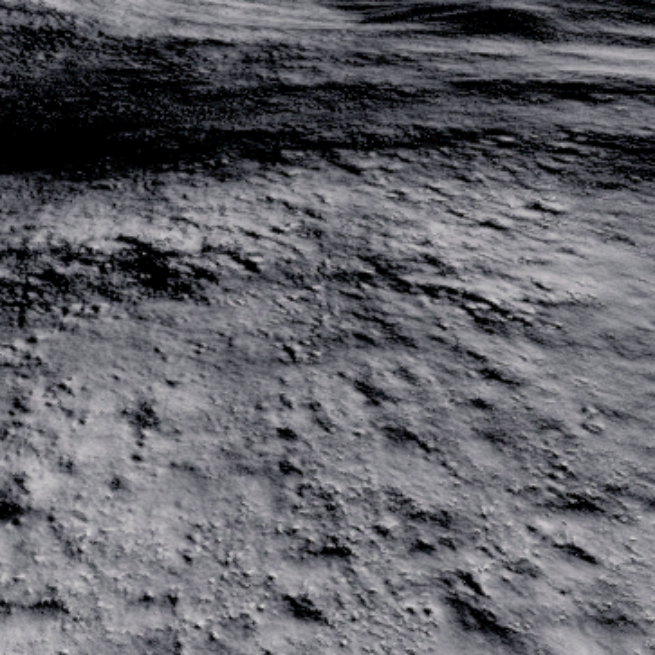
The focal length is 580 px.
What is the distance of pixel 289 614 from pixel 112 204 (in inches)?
1056

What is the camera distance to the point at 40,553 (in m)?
9.77

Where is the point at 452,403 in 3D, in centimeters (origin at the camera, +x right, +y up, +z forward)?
(274, -164, 1227)

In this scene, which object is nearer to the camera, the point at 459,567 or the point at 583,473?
the point at 459,567

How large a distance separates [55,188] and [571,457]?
111 feet

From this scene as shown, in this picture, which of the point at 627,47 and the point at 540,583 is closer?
the point at 540,583

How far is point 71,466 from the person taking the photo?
38.5 ft

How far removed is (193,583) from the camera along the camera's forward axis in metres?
8.84

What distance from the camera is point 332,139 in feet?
121

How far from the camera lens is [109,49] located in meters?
68.8

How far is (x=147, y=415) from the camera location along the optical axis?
13094 millimetres

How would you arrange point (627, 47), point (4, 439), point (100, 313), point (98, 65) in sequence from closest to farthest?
point (4, 439), point (100, 313), point (98, 65), point (627, 47)

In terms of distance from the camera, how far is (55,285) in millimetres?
21254

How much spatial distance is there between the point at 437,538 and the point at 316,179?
23886 mm

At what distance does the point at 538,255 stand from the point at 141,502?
14754 millimetres

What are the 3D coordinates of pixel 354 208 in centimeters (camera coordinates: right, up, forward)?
(130, 525, 2543)

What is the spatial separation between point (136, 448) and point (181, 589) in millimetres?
3939

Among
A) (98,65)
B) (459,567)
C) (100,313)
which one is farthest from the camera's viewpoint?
(98,65)

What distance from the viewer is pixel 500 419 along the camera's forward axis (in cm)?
1160

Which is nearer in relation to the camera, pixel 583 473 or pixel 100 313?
pixel 583 473

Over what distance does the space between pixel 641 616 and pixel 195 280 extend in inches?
640

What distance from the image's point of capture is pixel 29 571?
945 centimetres

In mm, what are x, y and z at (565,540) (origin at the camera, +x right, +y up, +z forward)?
(3763, -3345, 8710)
